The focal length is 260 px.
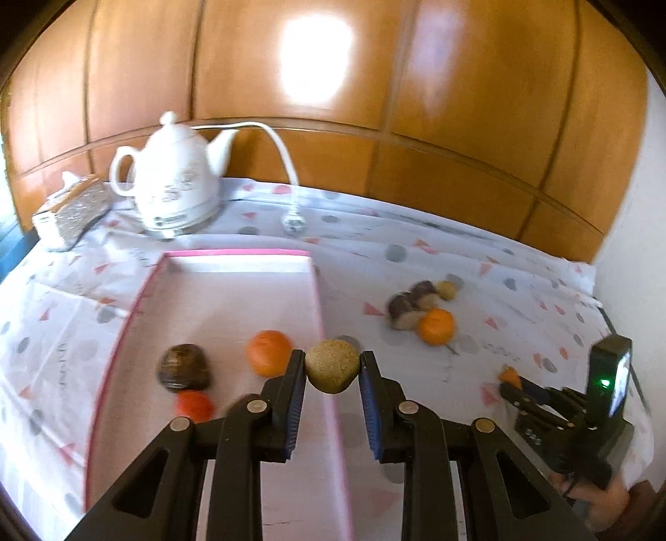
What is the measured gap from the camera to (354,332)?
0.256 m

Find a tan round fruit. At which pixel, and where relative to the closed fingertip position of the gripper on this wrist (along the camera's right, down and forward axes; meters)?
(332, 365), offset (0.001, -0.003, -0.026)

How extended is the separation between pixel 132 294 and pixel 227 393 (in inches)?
7.35

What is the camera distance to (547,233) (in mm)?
463

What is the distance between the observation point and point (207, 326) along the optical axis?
23.0 centimetres

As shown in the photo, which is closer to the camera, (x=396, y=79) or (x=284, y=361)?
(x=284, y=361)

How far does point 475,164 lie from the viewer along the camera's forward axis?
40.2 centimetres

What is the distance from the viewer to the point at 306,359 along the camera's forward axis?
0.110m

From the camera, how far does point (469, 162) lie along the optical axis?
0.402 meters

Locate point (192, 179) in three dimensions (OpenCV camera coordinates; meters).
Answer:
(-0.202, -0.160, 0.309)

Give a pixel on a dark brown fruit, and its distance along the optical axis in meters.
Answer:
(184, 367), 0.168 meters

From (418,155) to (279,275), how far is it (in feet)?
1.125

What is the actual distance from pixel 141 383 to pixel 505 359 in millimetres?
398

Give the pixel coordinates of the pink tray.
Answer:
[319, 300]

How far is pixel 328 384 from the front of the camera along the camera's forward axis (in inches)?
4.06

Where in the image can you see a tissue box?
(71, 212)

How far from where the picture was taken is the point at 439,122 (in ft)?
1.182

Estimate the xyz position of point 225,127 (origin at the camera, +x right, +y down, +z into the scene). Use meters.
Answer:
(-0.200, -0.310, 0.385)

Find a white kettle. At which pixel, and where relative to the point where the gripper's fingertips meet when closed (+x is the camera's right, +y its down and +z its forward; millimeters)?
[171, 179], offset (-227, -192, 157)

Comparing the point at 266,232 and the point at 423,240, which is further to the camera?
the point at 423,240

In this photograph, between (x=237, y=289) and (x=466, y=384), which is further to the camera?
(x=237, y=289)

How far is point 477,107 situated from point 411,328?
0.424 m
